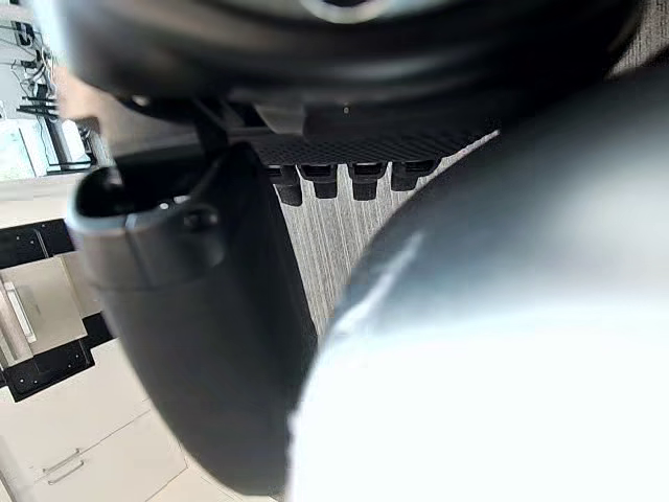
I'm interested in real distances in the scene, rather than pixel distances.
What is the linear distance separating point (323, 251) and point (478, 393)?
820 millimetres

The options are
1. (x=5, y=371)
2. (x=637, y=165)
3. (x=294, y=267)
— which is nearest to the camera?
(x=637, y=165)

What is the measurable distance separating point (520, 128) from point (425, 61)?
24 millimetres

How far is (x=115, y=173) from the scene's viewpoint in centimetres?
5.5

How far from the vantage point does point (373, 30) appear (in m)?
0.04

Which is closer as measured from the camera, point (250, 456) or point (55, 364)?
point (250, 456)

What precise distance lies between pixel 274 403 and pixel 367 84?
0.199 feet

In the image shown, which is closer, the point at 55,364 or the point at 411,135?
the point at 411,135

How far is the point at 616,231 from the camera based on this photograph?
0.05 metres

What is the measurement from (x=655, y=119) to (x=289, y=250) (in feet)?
0.22

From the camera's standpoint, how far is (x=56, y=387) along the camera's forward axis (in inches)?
48.29

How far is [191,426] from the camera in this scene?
0.06 meters

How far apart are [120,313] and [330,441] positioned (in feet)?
0.14

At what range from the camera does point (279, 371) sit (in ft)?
0.20

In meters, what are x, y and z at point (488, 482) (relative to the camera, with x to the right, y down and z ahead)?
(0.025, 0.038, 0.052)

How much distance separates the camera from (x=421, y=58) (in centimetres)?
4.6

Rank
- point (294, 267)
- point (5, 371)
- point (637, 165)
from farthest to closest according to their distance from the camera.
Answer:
point (5, 371)
point (294, 267)
point (637, 165)

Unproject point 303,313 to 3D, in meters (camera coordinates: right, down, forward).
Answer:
(-0.008, 0.013, 0.070)

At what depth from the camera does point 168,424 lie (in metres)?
0.06

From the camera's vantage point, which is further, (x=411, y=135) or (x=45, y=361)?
(x=45, y=361)

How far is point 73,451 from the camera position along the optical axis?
4.089ft

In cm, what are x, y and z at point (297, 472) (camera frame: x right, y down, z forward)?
(-0.8, 4.5, 6.5)

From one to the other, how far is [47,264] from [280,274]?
1.35 meters
